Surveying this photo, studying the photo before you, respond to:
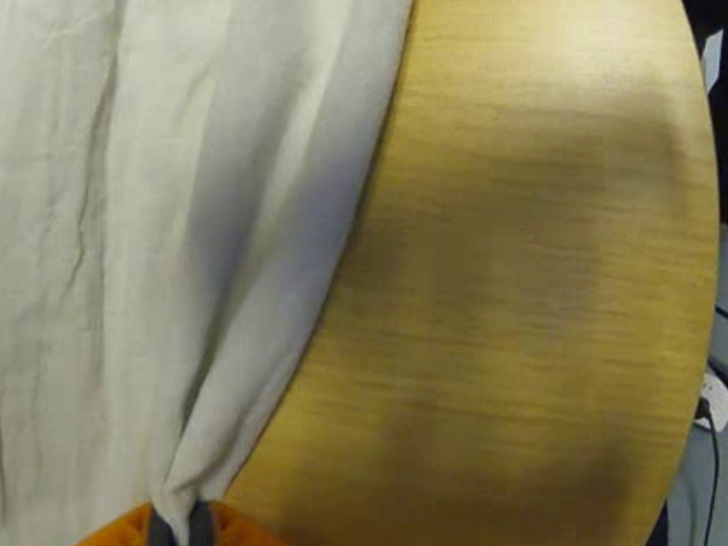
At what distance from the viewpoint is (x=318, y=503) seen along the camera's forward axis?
130 millimetres

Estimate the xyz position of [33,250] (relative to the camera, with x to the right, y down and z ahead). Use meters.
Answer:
(-0.104, -0.008, 0.153)

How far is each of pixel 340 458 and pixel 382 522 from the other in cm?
2.2

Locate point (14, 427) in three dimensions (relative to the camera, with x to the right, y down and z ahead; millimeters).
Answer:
(-115, 62, 155)

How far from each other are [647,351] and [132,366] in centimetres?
13.3

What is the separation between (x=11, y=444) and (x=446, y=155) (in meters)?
0.173

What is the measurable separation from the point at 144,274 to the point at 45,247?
0.042 m

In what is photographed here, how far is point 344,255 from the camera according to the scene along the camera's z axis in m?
0.130

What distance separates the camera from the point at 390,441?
12.6 cm

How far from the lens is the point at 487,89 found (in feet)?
0.399

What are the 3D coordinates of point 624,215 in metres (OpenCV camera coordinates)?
(0.060, -0.014, 0.115)

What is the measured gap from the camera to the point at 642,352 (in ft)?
0.372

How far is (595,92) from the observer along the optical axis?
0.381 ft

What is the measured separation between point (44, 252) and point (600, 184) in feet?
0.521

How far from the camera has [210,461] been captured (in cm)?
13.1

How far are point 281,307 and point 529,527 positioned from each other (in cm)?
8.7

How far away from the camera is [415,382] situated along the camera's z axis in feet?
0.411

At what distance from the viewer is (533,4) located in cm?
11.8
